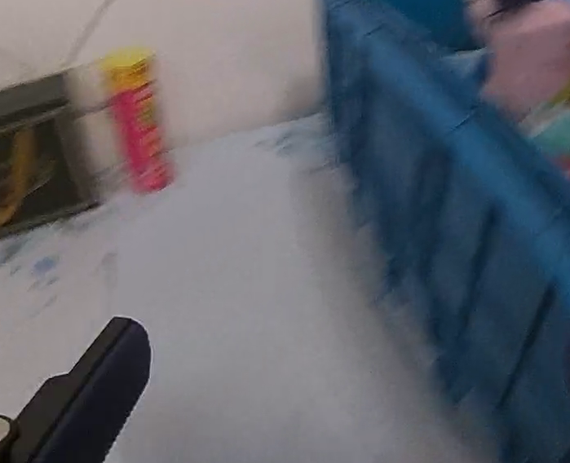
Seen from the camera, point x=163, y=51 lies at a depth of 765 mm.
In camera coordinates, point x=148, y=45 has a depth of 750 mm.
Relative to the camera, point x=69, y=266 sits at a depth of 607 mm.
